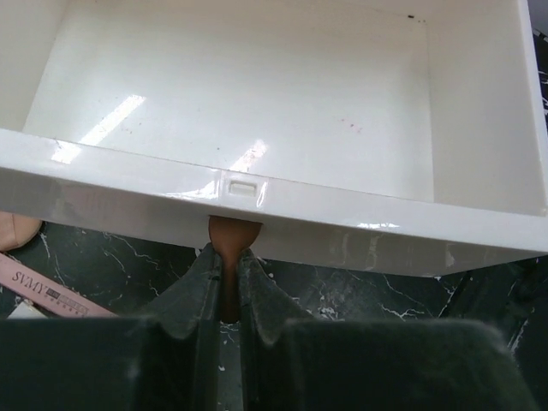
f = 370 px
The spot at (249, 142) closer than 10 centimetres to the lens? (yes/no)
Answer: No
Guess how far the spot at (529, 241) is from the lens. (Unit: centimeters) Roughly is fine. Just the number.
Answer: 14
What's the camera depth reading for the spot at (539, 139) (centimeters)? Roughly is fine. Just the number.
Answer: 16
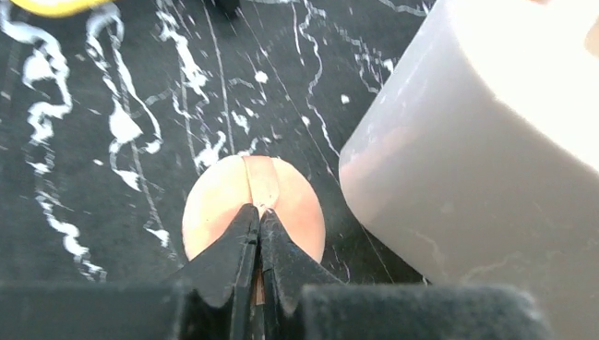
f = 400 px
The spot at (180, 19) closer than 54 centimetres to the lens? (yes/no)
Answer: Yes
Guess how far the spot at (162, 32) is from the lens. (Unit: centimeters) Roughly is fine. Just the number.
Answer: 23
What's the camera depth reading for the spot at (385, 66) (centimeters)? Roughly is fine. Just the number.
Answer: 24
